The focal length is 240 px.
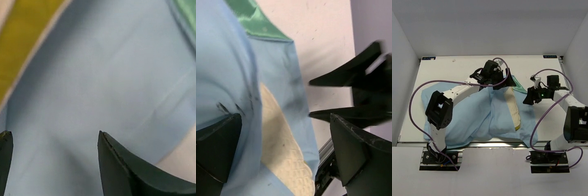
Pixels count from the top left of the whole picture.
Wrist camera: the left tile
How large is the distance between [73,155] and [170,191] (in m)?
0.168

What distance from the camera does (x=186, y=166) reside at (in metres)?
0.197

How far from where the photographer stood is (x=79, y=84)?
0.721ft

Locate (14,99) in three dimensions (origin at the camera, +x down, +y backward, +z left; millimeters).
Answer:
(1, -239, 85)

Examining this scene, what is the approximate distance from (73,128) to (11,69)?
8.4cm

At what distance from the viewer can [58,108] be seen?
0.740 feet

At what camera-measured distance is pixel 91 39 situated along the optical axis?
0.708 ft

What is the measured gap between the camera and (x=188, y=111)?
19.6 cm

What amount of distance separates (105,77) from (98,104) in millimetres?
23

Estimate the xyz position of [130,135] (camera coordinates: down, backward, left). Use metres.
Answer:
(0.032, -0.209, -0.027)

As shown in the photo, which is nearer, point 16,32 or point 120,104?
point 16,32

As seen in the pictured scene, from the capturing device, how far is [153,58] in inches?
7.98

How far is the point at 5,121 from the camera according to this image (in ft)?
0.788

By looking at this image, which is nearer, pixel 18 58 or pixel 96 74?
pixel 18 58

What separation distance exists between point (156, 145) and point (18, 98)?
13.9cm

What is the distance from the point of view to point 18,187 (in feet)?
0.786
